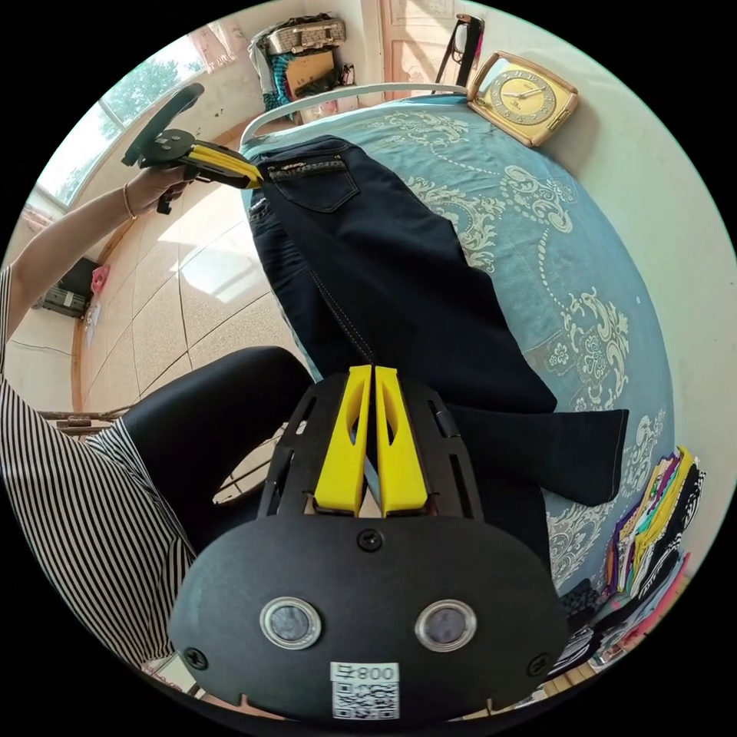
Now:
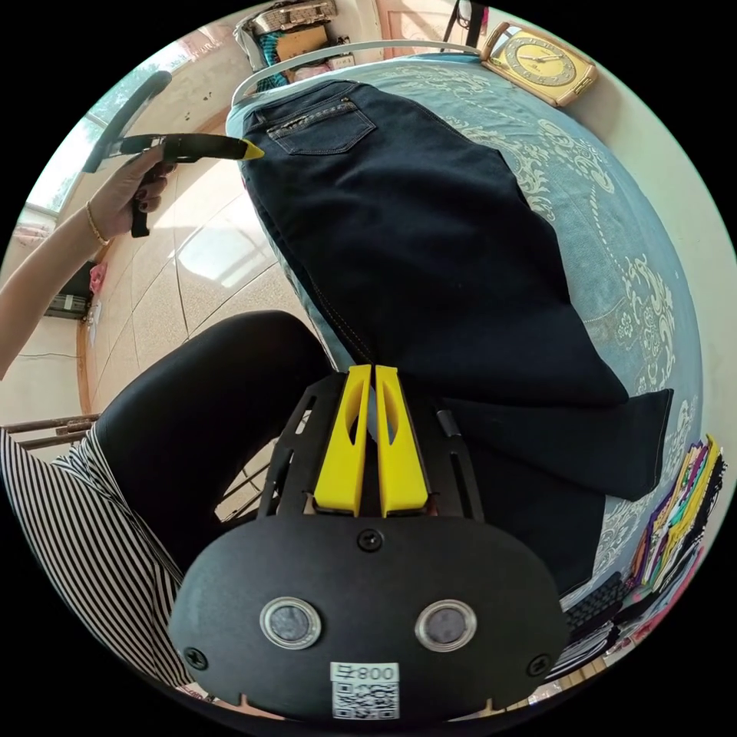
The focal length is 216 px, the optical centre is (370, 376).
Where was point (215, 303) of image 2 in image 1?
[215, 322]
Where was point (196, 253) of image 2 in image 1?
[199, 271]
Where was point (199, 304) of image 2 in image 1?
[199, 320]
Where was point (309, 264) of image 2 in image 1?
[299, 315]
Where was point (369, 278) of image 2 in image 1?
[339, 328]
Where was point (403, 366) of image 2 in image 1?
hidden
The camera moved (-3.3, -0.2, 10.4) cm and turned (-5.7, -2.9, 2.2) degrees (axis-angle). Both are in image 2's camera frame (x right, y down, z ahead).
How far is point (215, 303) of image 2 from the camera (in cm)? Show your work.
Match in image 1: (215, 322)
Lens distortion: too large to triangulate
Estimated depth ≈ 85.2 cm
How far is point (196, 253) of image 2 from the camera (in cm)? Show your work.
Match in image 1: (199, 271)
Lens distortion: too large to triangulate
Estimated depth ≈ 87.5 cm
